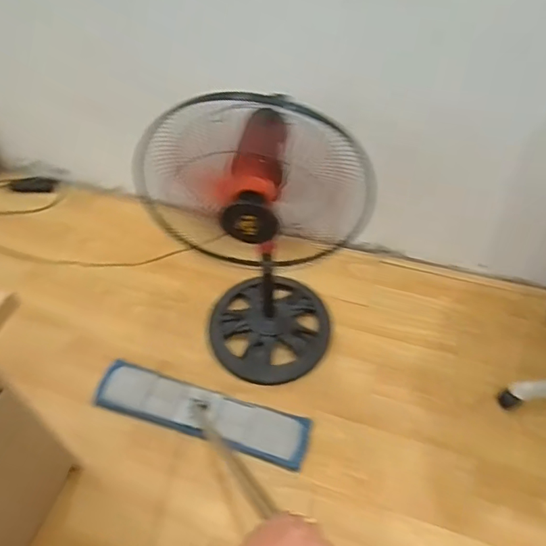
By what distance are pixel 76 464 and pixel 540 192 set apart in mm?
1469

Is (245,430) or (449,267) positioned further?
(449,267)

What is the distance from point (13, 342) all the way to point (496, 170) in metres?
1.53

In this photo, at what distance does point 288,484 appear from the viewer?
1.27 metres

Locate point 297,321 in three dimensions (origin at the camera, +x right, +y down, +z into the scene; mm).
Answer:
(74, 145, 1503)

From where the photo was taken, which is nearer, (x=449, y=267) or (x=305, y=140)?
(x=305, y=140)

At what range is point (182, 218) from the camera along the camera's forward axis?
987 mm

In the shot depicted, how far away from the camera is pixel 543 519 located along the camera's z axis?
3.918 feet

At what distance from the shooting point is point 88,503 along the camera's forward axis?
121.4 centimetres

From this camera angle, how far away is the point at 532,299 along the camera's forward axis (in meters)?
1.55

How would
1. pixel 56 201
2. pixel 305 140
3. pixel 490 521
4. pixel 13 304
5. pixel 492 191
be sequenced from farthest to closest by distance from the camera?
pixel 56 201 → pixel 492 191 → pixel 490 521 → pixel 305 140 → pixel 13 304

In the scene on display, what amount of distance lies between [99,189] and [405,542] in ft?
5.00

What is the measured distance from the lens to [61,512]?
1.20 metres

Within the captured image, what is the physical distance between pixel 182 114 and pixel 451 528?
3.637 ft

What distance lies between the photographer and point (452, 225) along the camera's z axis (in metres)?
1.66

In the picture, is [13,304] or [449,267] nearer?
[13,304]

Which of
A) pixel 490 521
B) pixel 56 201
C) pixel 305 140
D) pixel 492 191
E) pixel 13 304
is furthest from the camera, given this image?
pixel 56 201

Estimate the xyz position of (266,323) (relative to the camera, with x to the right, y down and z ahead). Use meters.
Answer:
(-0.019, 0.151, 1.505)

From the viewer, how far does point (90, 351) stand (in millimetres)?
1556

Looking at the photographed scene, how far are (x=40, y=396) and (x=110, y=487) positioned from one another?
30.3 cm

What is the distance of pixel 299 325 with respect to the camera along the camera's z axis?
4.914ft

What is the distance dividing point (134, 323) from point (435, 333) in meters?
0.94

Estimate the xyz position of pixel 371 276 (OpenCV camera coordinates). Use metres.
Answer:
(0.335, 0.010, 1.701)
